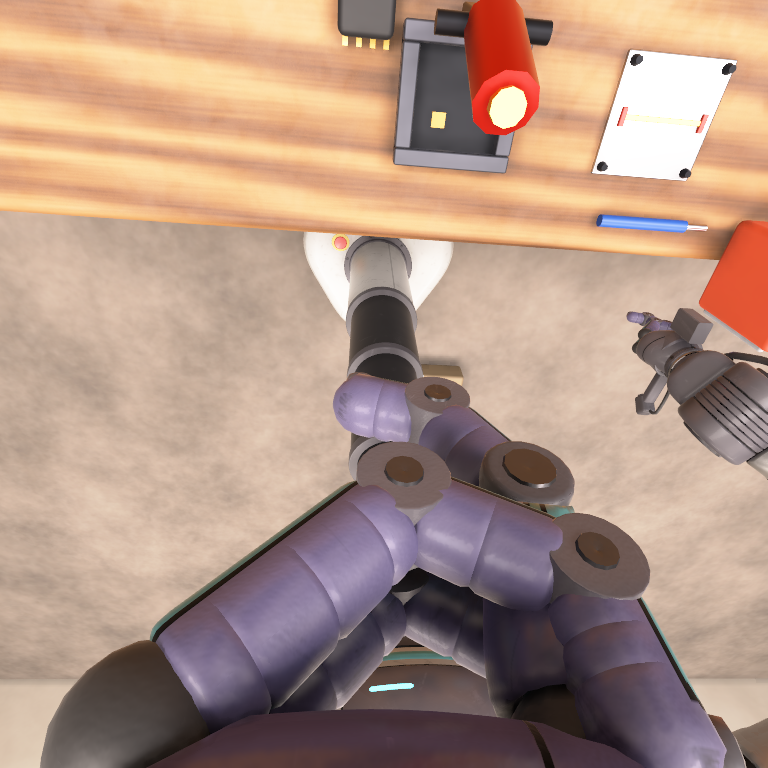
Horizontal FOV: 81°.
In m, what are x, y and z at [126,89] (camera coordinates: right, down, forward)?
(-0.294, -0.336, 0.516)

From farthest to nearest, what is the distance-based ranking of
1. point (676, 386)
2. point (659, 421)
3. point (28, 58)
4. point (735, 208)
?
1. point (659, 421)
2. point (735, 208)
3. point (28, 58)
4. point (676, 386)

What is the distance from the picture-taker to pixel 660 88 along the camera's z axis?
20.75 inches

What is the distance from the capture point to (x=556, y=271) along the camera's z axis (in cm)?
155.0

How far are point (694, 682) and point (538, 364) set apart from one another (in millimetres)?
3337

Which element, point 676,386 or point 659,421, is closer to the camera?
point 676,386

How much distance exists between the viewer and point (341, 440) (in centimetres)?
195.4

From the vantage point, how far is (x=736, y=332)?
2.028 feet

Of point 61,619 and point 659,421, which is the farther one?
point 61,619

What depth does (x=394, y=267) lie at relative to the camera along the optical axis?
3.475 ft

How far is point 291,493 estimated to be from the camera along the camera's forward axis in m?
2.132

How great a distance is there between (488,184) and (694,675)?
14.217 ft

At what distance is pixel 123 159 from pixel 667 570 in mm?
3130

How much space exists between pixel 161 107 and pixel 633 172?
1.914ft

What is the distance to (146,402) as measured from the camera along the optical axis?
71.09 inches

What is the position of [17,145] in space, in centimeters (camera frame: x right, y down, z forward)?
(-44.1, -28.7, 54.4)

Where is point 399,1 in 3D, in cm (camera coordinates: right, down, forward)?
(1.6, -40.6, 48.0)

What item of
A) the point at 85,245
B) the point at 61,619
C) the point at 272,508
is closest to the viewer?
the point at 85,245

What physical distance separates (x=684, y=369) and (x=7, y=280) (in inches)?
75.17

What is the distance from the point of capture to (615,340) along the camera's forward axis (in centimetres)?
171.4

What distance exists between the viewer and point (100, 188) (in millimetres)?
574

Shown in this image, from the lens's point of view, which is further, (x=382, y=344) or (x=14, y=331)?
(x=14, y=331)

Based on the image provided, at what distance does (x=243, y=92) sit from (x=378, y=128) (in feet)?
0.524
